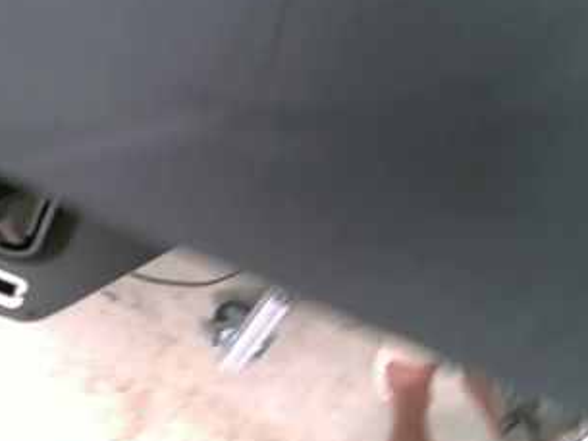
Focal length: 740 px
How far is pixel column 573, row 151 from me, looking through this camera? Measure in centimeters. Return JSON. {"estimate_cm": 24.8}
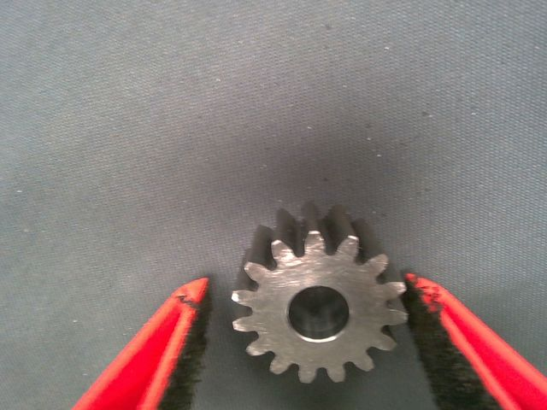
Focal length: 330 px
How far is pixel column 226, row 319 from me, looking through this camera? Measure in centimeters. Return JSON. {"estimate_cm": 11.0}
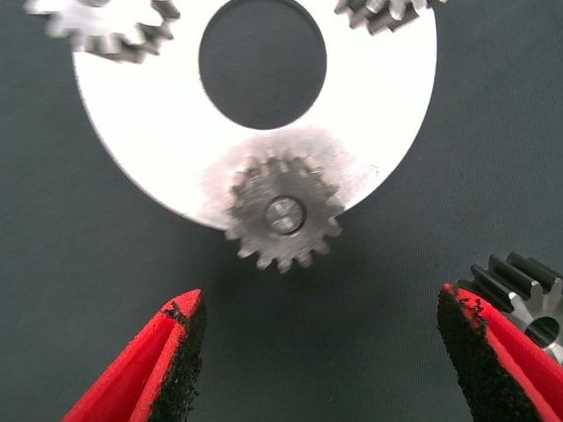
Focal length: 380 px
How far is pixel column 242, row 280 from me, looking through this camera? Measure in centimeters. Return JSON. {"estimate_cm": 17.7}
